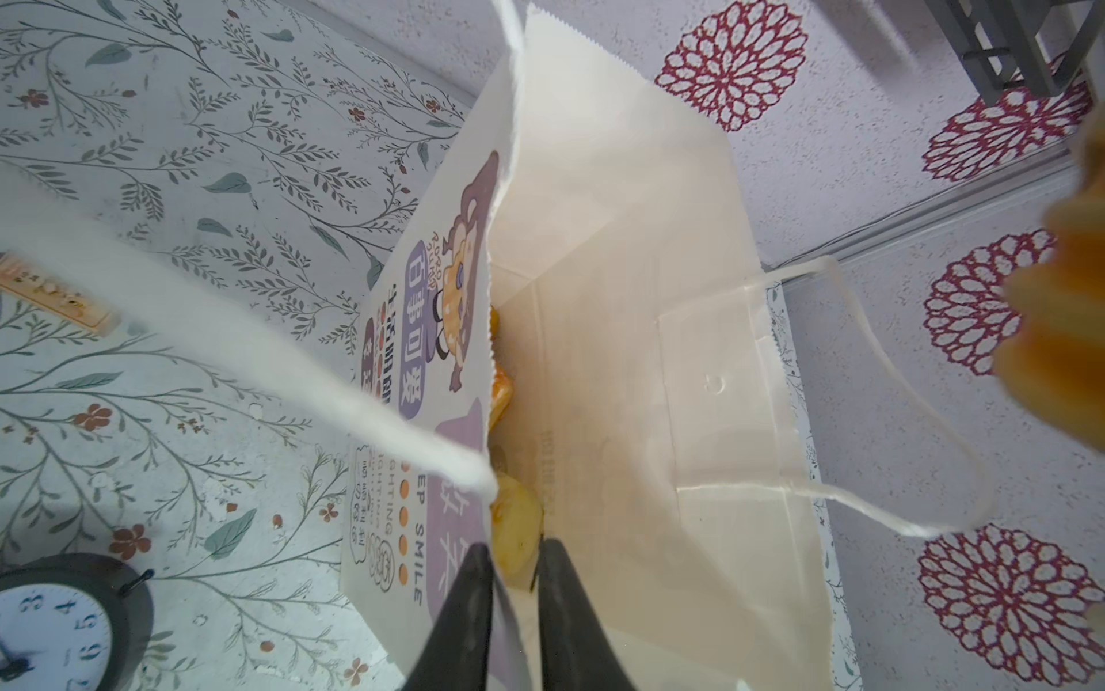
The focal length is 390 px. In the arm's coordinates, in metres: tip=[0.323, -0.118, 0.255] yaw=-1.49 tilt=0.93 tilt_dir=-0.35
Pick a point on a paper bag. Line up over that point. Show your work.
Paper bag: at (628, 269)
Spot straight below the gripper: (356, 517)
Gap right in the picture ≈ 0.100 m
Gap up in the picture ≈ 0.127 m
Picture right, in the arm's axes = (cos(yaw), sin(yaw)) = (cos(-1.49), sin(-1.49)) = (0.081, -0.997)
Picture up, in the arm's axes = (-sin(yaw), cos(yaw)) = (0.997, 0.081)
Move = gap right · picture right + gap up · picture up = 0.100 · (0.081, -0.997) + 0.127 · (0.997, 0.081) = (0.135, -0.089) m
Goal = tip + move = (0.323, -0.118) + (0.135, -0.089) = (0.458, -0.207) m
Length of the move = √(0.135² + (-0.089)²) = 0.162 m
Lined up to begin with (within 0.02 m)? 0.162 ≥ 0.02, so no
